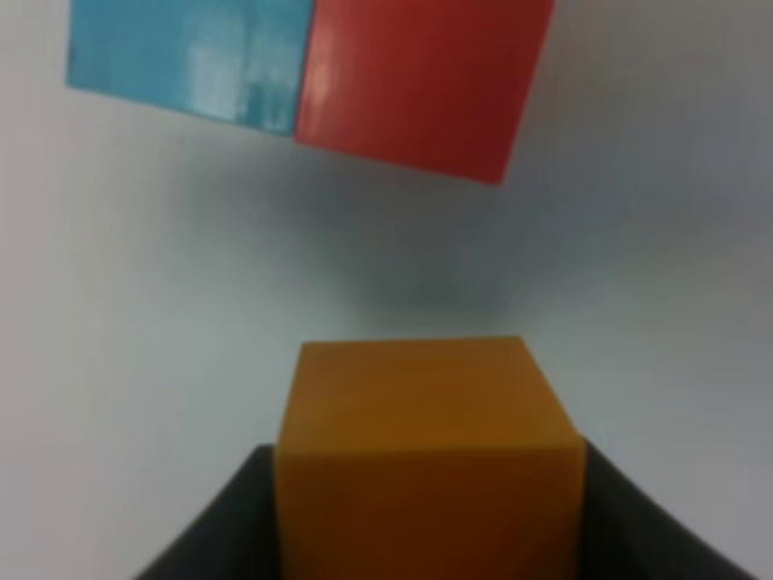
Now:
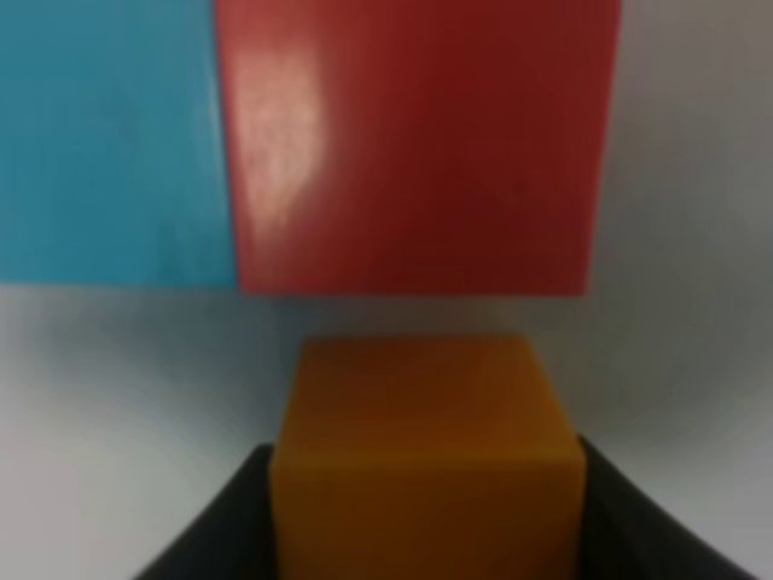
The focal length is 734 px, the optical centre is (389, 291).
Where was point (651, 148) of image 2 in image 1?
[558, 122]
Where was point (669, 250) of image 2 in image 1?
[558, 197]
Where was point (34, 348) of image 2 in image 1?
[89, 182]
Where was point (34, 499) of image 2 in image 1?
[58, 303]
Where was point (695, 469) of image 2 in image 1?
[548, 360]
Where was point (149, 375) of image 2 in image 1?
[172, 219]
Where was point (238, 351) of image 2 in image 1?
[243, 213]
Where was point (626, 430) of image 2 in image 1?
[507, 323]
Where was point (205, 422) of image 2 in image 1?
[207, 264]
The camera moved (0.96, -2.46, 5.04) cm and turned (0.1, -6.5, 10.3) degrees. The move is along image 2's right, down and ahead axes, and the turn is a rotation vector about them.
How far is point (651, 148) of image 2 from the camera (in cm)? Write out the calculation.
Match in image 1: (558, 122)
Lens distortion: small
Without the rotation = (558, 122) rotated by (-0.1, 6.5, -10.3) degrees = (613, 82)
Shift in y = 82 - 148 = -66 px
Pixels from centre = 82 - 291 = -209 px
Depth = (focal length * move down - pixels from centre * move ahead) / shift = (734 * (-2.46) - (-209) * 5.04) / (-66) = (-1805.64 - (-1053.36)) / (-66) = -752.28 / (-66) = 11.4 cm
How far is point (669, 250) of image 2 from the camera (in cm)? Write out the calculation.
Match in image 1: (558, 197)
Lens distortion: small
Without the rotation = (558, 197) rotated by (-0.1, 6.5, -10.3) degrees = (628, 158)
Shift in y = 158 - 250 = -92 px
Pixels from centre = 158 - 291 = -133 px
Depth = (focal length * move down - pixels from centre * move ahead) / shift = (734 * (-2.46) - (-133) * 5.04) / (-92) = (-1805.64 - (-670.32)) / (-92) = -1135.32 / (-92) = 12.3 cm
